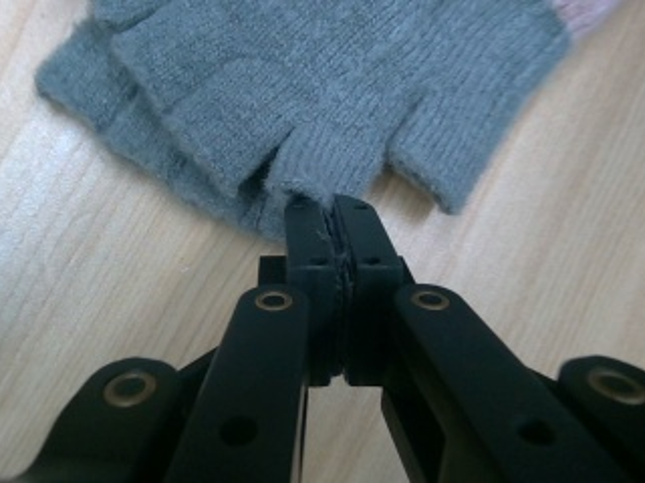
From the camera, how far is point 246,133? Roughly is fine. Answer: approx. 11 centimetres
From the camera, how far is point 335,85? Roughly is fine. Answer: approx. 12 centimetres
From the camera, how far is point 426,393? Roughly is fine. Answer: approx. 7 centimetres
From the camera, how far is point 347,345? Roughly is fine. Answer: approx. 9 centimetres
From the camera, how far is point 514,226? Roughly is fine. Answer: approx. 14 centimetres
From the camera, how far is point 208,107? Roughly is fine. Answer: approx. 11 centimetres
